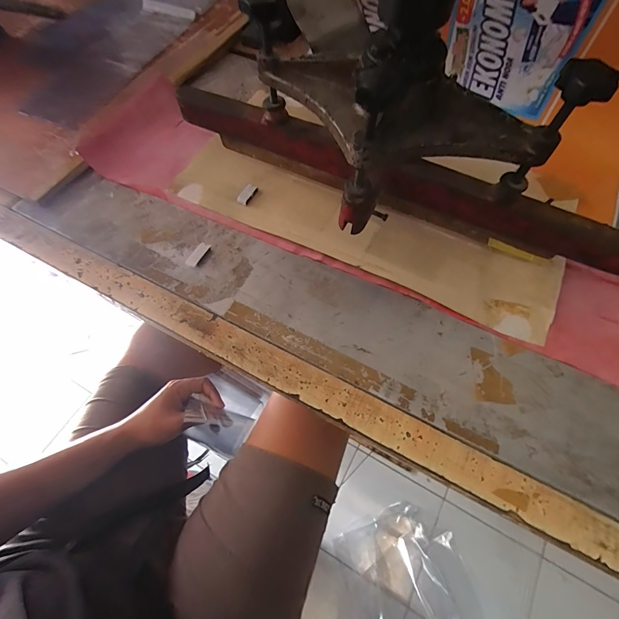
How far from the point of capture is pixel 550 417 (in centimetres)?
29.2

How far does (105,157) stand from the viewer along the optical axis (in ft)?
1.351

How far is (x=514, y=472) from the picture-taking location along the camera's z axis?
0.907ft

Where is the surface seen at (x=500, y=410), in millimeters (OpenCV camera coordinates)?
(169, 90, 294)

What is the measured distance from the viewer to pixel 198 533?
40.7 cm

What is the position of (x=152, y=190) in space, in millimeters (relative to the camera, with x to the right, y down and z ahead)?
(-194, -147, 411)

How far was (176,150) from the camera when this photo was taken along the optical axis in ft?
1.453

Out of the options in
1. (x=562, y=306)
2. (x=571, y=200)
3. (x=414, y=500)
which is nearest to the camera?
(x=562, y=306)

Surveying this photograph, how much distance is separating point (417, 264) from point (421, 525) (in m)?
0.999

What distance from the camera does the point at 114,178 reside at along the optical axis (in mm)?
417

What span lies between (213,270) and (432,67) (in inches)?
10.30

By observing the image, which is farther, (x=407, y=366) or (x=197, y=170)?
(x=197, y=170)

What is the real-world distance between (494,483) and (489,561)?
95.3 cm

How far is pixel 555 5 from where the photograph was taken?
1.160ft

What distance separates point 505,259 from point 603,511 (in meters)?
0.236

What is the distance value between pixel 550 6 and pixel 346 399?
18.44 inches

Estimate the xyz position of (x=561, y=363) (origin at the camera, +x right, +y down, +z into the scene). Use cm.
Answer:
(23.7, 5.1, 31.3)

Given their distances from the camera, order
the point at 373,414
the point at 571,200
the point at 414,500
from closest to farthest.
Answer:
the point at 373,414
the point at 571,200
the point at 414,500

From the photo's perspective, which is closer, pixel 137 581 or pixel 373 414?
pixel 373 414

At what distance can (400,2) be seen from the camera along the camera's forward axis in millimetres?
212

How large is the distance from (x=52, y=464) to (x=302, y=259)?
0.406 m

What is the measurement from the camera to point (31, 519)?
415 millimetres

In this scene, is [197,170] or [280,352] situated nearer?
[280,352]
